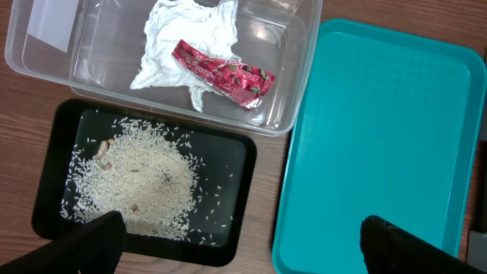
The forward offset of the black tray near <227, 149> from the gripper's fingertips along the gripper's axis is 0.26 metres.
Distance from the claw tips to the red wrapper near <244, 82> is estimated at 0.27 metres.
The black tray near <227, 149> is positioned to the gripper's left.
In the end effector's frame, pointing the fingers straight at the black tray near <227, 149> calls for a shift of 0.03 metres to the left and 0.11 metres down.
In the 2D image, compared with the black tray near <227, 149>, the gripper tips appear lower.
